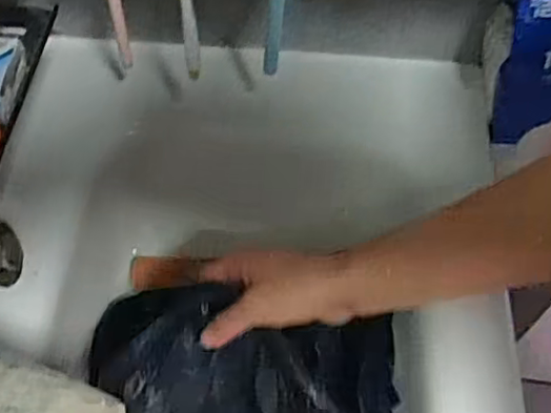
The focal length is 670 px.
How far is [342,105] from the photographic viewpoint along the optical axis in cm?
70.3

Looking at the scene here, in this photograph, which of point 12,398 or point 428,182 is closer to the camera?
point 12,398

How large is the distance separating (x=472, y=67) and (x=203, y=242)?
323mm

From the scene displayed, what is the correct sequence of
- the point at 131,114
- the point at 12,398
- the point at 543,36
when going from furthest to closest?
the point at 131,114
the point at 543,36
the point at 12,398

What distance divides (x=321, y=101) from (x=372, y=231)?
14.4cm

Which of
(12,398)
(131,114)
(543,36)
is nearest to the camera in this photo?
(12,398)

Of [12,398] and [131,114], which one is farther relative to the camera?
[131,114]

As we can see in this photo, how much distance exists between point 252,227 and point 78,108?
0.217 meters

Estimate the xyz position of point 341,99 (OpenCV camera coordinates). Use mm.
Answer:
(66, -110, 702)

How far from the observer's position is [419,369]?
1.988 ft

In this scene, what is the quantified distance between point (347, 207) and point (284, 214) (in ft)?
0.213

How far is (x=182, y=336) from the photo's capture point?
479mm

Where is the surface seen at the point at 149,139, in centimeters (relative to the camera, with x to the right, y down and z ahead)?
(-12.7, -6.8, 66.5)

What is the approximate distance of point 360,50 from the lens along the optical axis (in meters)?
0.698

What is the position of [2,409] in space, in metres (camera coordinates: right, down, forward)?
(-0.155, 0.116, 0.369)

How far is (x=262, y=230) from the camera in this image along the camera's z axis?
0.709 m

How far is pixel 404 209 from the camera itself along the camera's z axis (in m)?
0.712

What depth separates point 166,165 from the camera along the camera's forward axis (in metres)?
0.677

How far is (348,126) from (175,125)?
17.8 centimetres

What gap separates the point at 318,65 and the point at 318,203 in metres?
0.142

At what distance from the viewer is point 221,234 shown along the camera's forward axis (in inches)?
27.73

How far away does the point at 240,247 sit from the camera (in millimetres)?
708
